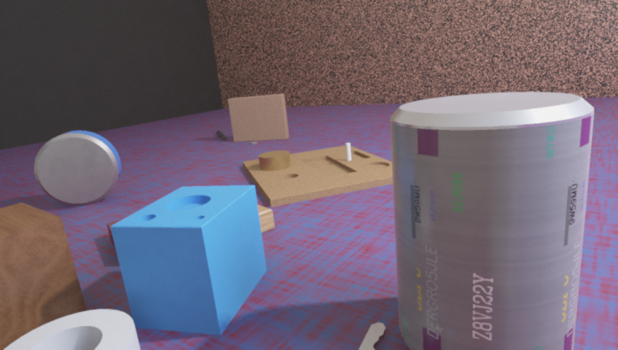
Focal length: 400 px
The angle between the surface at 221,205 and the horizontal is 1°.
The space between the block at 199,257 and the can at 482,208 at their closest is 9.1 centimeters.
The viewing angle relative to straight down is 75°.
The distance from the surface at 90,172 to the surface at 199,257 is 32.9 centimeters.
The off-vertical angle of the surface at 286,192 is 89°.
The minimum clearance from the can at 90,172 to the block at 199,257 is 24.0 centimeters.
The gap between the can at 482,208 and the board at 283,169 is 20.1 centimeters.
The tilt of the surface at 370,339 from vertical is 90°.
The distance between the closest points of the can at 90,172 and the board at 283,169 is 15.5 centimeters.
